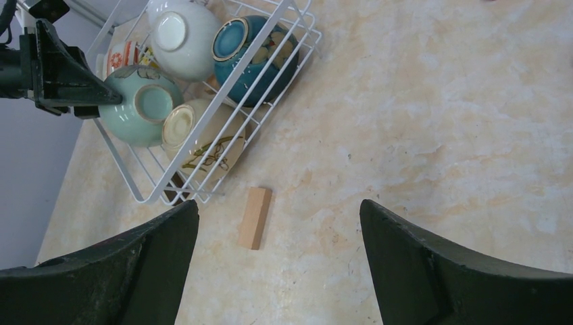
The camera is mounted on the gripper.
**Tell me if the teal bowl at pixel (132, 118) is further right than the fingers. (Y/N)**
N

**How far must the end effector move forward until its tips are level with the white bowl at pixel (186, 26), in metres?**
0.328

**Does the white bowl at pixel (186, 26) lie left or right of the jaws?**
left

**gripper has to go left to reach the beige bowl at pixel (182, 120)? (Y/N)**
Y

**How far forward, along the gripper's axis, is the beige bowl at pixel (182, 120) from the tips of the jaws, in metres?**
0.200

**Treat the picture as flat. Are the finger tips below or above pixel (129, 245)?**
above

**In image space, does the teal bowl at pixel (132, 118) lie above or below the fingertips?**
above

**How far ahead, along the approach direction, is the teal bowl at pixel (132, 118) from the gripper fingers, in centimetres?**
21.5

